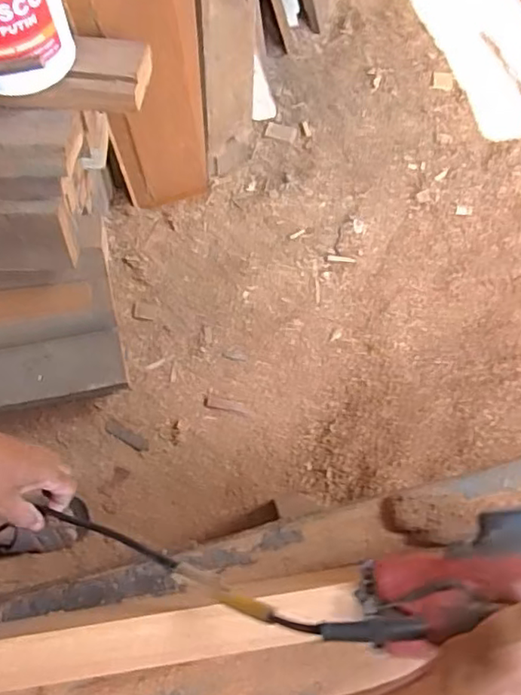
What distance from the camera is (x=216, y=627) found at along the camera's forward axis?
1.599ft

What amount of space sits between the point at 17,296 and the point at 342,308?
0.74 metres

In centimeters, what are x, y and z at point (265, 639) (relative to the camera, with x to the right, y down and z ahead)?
(0.2, 24.8, 48.6)

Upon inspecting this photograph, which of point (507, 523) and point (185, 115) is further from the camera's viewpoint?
point (185, 115)

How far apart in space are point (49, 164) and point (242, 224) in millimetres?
650

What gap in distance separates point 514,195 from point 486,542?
4.536 ft

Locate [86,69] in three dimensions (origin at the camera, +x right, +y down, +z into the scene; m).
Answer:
(-0.280, -0.433, 0.941)

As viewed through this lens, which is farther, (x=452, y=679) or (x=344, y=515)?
(x=344, y=515)

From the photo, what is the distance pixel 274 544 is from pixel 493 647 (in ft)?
0.97

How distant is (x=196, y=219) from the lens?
147.2cm

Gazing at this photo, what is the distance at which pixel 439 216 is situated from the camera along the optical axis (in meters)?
1.58

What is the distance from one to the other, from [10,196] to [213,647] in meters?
0.78

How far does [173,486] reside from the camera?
1275mm

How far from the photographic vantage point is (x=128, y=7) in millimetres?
1066

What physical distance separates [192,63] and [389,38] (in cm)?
84.9

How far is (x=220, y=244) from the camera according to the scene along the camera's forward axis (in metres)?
1.47

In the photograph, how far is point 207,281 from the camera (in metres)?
1.42

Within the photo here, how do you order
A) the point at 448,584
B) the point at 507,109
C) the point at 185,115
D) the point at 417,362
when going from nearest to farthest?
the point at 448,584
the point at 185,115
the point at 417,362
the point at 507,109

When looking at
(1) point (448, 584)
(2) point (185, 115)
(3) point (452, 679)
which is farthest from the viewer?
(2) point (185, 115)

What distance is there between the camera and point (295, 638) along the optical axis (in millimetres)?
487

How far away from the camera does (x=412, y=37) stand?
5.882 feet

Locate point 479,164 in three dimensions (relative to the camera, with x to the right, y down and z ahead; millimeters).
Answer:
(585, -485, 1667)
